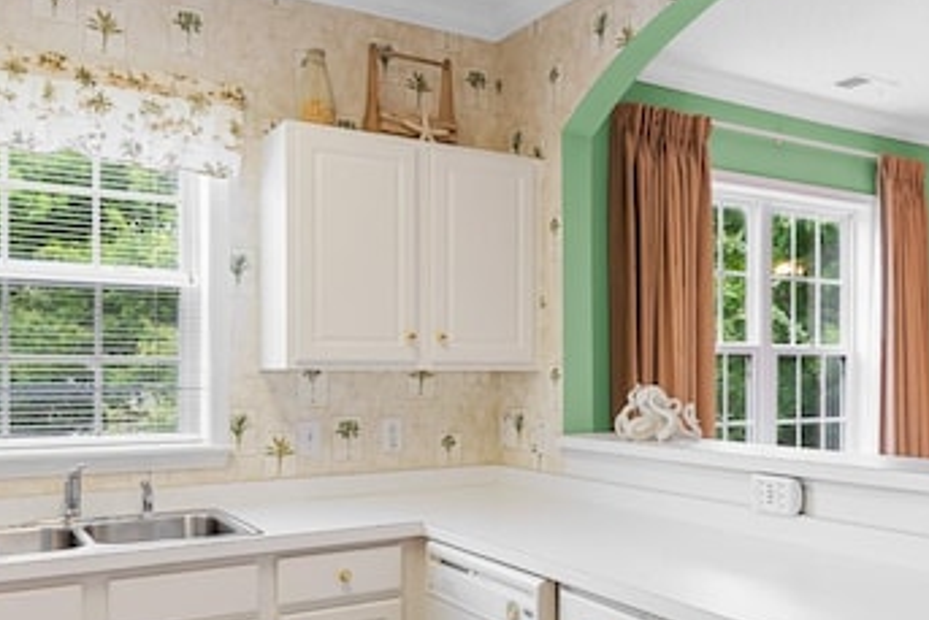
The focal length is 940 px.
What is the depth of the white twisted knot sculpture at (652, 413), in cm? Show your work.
Opposite edges: (613, 422), (701, 426)
True size ≈ 27.0 cm
Apparent size = √((701 - 613)² + (426 - 422)²) = 88 px
Distance = focal length × true size / apparent size = 940 × 27.0 / 88 = 288.4 cm
